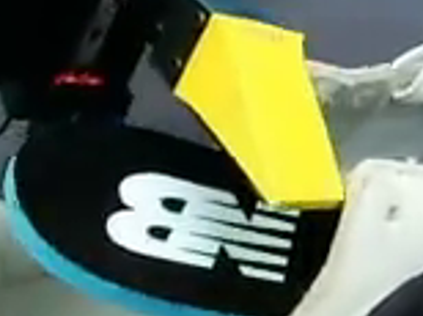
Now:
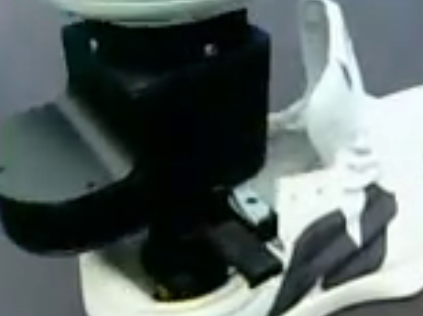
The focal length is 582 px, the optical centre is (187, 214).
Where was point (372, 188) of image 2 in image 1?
out of view
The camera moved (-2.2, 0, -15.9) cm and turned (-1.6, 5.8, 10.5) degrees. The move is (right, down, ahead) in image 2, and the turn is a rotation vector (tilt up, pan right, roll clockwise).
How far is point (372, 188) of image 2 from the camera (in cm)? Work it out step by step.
In image 1: out of view, so can't triangulate
Depth ~ 30.7 cm
